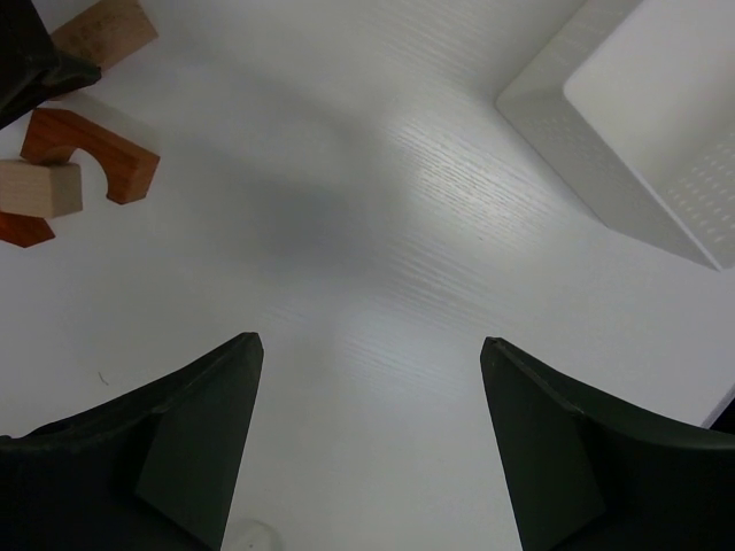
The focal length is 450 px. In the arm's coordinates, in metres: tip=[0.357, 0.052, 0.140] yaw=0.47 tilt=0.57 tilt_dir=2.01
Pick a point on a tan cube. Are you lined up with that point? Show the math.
Tan cube: pixel (41, 192)
Going straight down, the gripper lands at: (364, 247)
Gap right in the image ≈ -0.184 m
Gap up in the image ≈ 0.040 m
Image right, in the arm's axes = (cos(yaw), sin(yaw)) = (cos(0.47), sin(0.47)) = (0.892, 0.453)
Image up, in the arm's axes = (-sin(yaw), cos(yaw)) = (-0.453, 0.892)
Move = gap right × image right + gap up × image up = -0.184 × (0.892, 0.453) + 0.040 × (-0.453, 0.892) = (-0.182, -0.048) m
Goal = tip + move = (0.357, 0.052) + (-0.182, -0.048) = (0.175, 0.004) m
Length of the move = √((-0.182)² + (-0.048)²) = 0.188 m
Lined up (within 0.02 m)? 0.188 ≥ 0.02, so no
